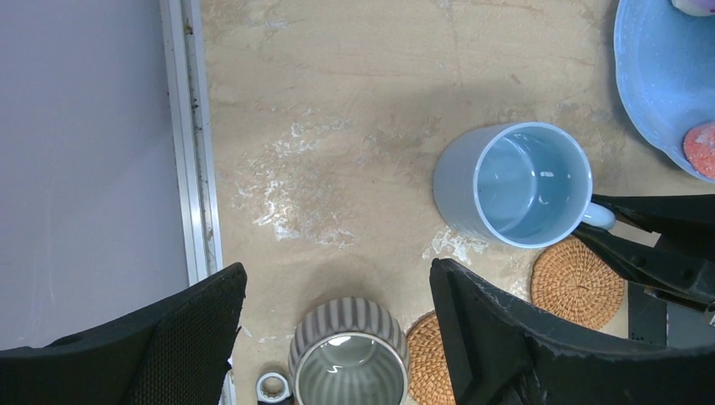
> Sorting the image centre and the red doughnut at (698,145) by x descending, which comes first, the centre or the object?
the object
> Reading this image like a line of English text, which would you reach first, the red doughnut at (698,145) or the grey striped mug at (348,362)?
the grey striped mug
